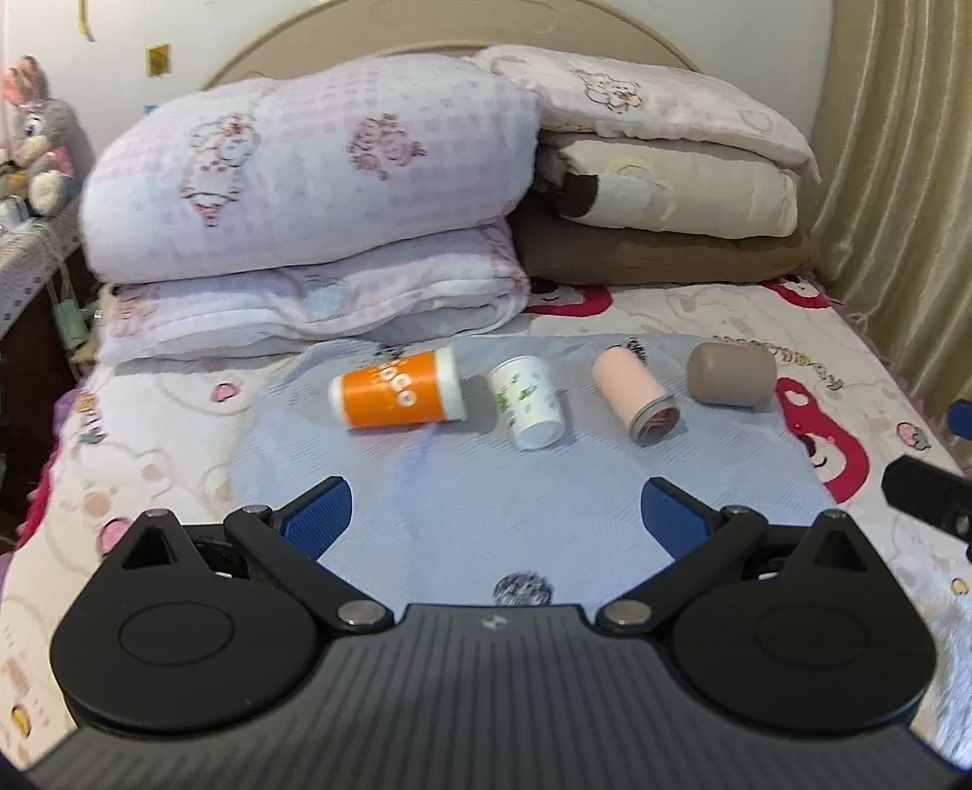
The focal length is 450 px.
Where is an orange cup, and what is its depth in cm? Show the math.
Location: (410, 391)
Endpoints: (388, 361), (402, 424)
Size in the image = sqrt((402 - 388)**2 + (424 - 361)**2) = 65 px
True size ~ 6.7 cm
Distance from the camera = focal length * true size / size in the image = 450 * 6.7 / 65 = 46.4 cm
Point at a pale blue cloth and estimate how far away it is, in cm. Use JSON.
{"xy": [454, 511], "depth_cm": 41.6}
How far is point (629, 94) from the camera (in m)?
0.584
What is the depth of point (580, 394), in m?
0.539
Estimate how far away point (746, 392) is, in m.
0.491
